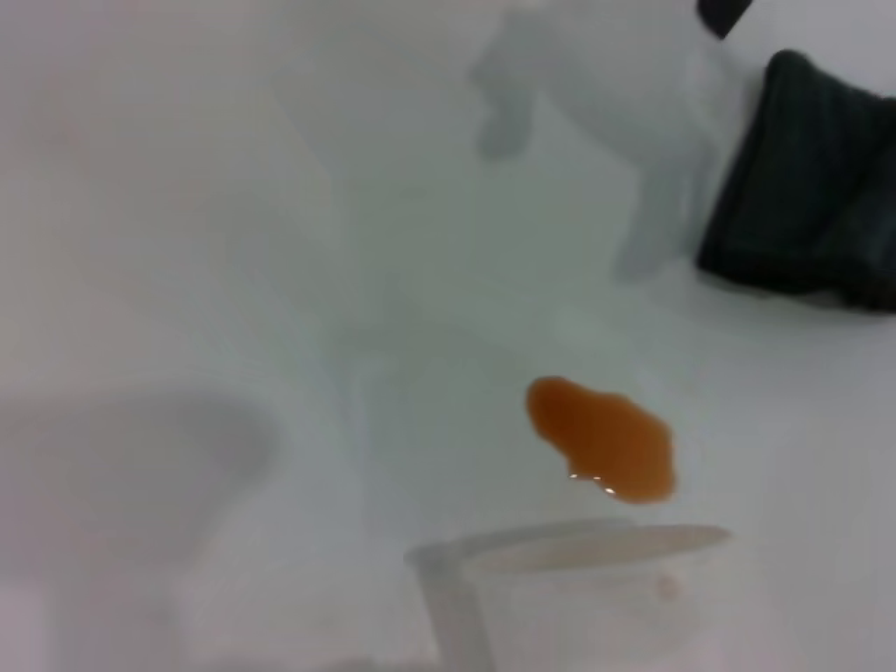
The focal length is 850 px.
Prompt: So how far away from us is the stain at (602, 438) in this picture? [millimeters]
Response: 281 millimeters

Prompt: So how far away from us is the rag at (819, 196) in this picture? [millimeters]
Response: 301 millimeters

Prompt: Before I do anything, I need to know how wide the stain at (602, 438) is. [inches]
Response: 1.2 inches

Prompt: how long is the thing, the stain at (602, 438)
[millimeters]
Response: 55 millimeters

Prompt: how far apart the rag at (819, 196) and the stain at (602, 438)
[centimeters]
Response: 11.6 centimeters

